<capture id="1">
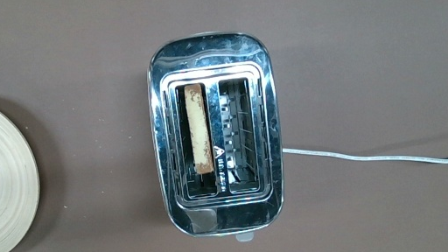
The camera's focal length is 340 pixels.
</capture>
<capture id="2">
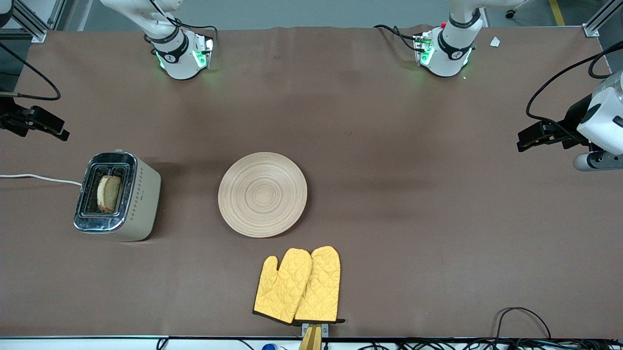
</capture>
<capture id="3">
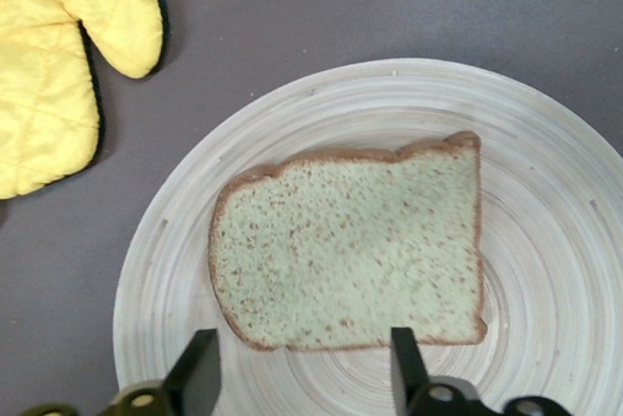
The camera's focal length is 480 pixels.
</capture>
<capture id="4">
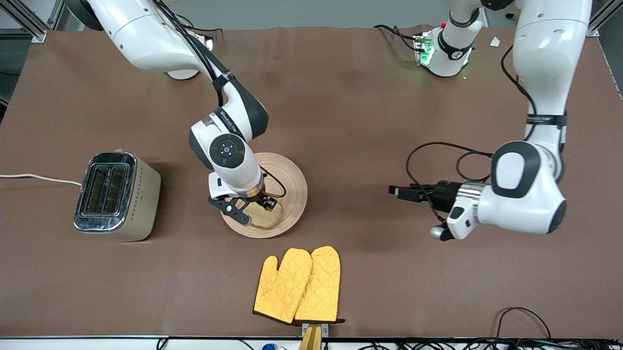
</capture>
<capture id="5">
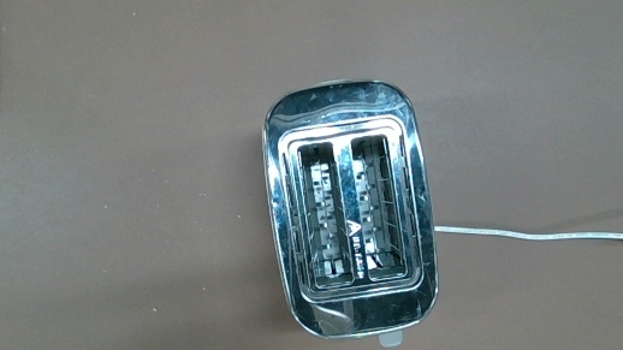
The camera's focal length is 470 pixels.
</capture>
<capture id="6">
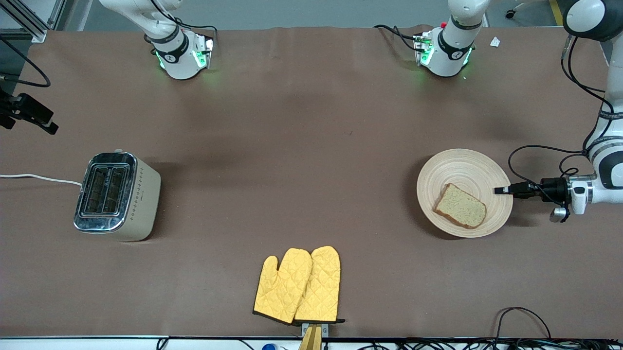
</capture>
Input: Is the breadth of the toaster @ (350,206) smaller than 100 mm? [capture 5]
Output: no
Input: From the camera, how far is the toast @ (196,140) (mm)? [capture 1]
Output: Roughly 412 mm.
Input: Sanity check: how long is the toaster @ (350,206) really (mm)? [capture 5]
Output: Around 246 mm, longest side.
